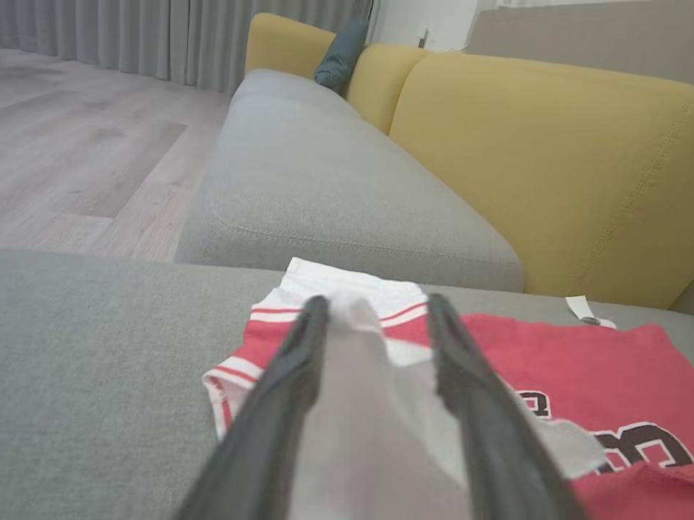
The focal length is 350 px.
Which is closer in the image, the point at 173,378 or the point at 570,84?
the point at 173,378

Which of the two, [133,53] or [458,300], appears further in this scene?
[133,53]

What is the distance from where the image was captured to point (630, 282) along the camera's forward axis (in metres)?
0.577

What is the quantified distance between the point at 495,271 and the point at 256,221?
0.389 metres

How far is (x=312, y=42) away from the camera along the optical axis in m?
2.368

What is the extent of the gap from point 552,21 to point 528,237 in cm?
88.5

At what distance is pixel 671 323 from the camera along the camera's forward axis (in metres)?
0.432

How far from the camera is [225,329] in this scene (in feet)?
0.788

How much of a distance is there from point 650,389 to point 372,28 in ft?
11.048

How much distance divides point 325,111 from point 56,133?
1.129m

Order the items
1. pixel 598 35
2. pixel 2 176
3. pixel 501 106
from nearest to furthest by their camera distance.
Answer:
pixel 501 106 → pixel 598 35 → pixel 2 176

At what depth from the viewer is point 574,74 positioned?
670 mm

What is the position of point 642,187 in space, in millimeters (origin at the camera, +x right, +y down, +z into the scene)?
(446, -111, 496)

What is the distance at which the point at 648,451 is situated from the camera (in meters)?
0.202

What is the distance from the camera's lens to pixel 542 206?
0.647 metres

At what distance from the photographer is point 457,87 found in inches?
39.65

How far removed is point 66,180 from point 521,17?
64.74 inches

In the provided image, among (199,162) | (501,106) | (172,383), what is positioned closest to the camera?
(172,383)

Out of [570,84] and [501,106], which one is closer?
[570,84]

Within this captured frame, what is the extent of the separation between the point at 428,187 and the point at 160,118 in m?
1.895

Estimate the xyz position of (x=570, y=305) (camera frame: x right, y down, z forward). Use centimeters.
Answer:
(26.3, 5.4, 39.2)

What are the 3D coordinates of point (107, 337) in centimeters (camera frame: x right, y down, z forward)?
(-14.2, 4.6, 21.6)

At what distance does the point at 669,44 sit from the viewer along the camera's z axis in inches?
28.62
